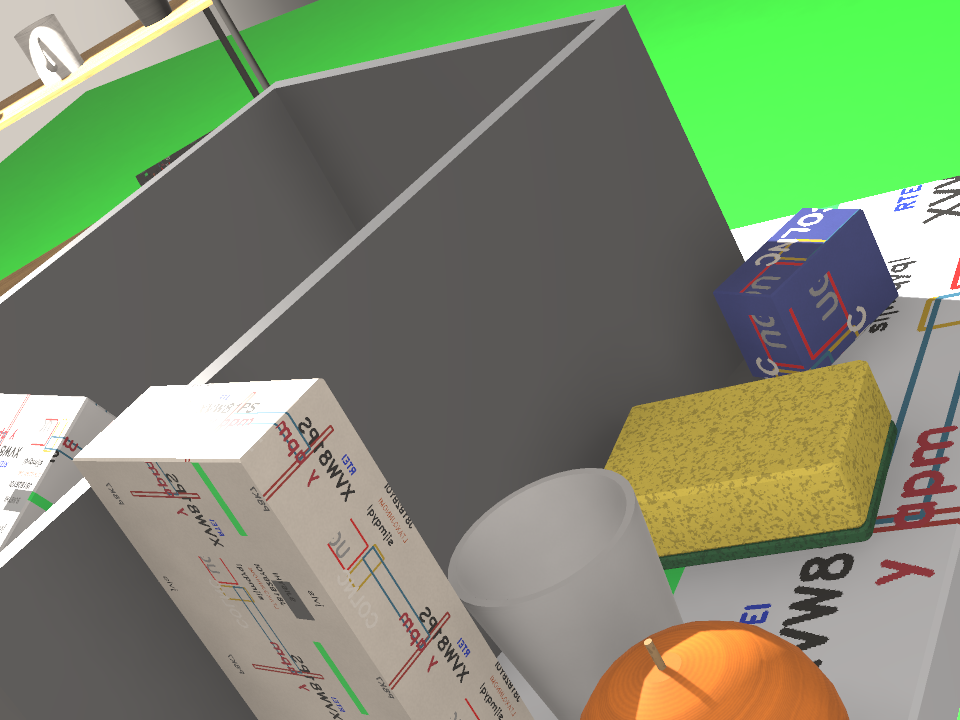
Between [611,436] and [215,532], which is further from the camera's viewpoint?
[611,436]

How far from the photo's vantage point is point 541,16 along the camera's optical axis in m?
4.358

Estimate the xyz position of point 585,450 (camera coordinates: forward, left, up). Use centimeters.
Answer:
(67.3, -4.4, -3.8)

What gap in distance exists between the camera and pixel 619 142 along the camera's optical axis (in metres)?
0.687

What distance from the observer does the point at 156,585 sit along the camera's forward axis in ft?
1.759

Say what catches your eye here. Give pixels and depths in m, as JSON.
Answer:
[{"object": "box", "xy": [807, 292], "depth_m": 0.690}, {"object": "sponge", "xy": [760, 465], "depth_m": 0.597}]

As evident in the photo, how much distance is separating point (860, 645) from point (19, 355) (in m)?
0.428

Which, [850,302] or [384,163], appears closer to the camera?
[850,302]

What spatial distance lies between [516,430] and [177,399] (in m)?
0.176

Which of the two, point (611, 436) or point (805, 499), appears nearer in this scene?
point (805, 499)

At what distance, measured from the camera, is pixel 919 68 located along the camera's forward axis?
287.6cm

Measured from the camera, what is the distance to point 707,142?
3055 millimetres

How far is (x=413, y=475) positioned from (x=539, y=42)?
0.223 m

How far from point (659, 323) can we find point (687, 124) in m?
2.540

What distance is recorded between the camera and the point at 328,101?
2.779 ft

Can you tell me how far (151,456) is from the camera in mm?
482

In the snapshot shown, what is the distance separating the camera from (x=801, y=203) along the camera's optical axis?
8.676ft

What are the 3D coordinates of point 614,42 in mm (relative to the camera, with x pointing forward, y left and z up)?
(685, -57, 135)
